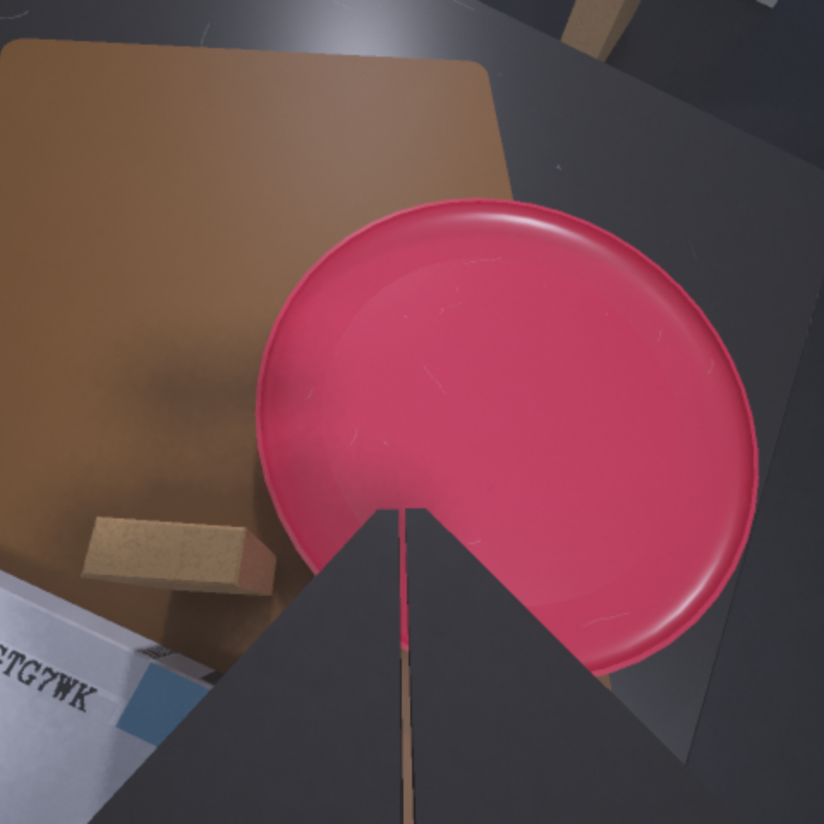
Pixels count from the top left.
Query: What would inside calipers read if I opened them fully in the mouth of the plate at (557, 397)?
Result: 0.204 m
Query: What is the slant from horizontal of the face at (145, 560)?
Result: 0 degrees
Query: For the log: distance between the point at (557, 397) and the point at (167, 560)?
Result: 0.168 m
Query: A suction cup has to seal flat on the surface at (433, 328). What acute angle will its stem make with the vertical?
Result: 0 degrees
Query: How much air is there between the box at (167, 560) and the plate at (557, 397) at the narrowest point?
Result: 0.007 m
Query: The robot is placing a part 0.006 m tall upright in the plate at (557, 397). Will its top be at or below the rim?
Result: yes
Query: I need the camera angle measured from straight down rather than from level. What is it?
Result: 22 degrees
